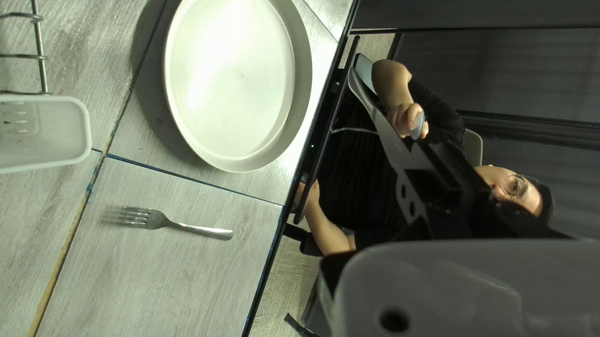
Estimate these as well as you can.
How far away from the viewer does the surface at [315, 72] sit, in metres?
0.577

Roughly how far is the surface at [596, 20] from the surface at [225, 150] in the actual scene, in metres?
1.319

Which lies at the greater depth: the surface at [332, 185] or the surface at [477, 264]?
surface at [332, 185]

